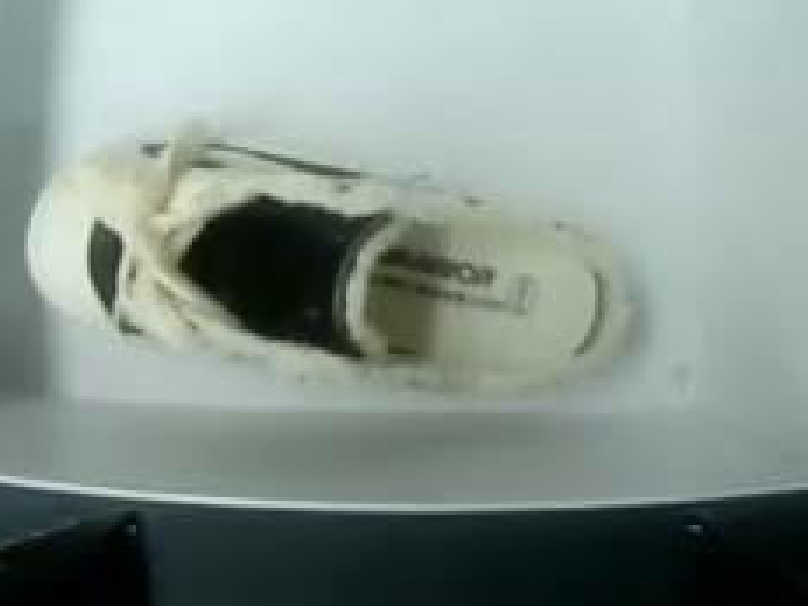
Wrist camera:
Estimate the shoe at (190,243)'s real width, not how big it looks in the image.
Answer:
7.7 centimeters
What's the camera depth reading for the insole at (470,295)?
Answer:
31.7 centimeters
